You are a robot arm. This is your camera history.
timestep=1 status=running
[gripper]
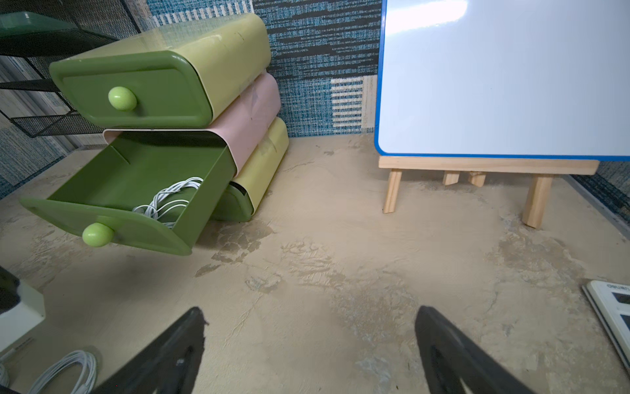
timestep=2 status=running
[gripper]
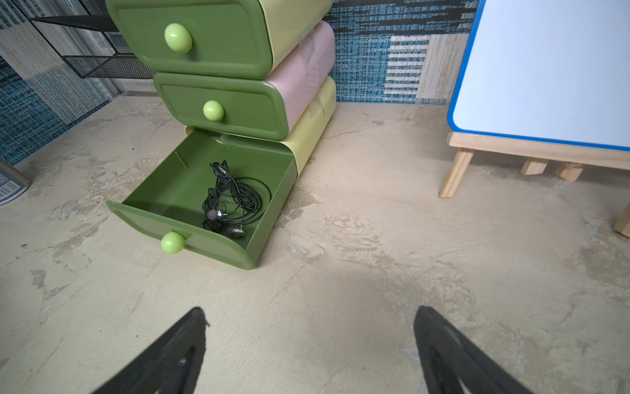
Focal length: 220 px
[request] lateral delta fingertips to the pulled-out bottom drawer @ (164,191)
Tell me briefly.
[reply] 23.2 cm to the left, more or less.
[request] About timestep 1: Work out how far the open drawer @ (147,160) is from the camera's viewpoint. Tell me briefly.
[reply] 36.3 cm, roughly.
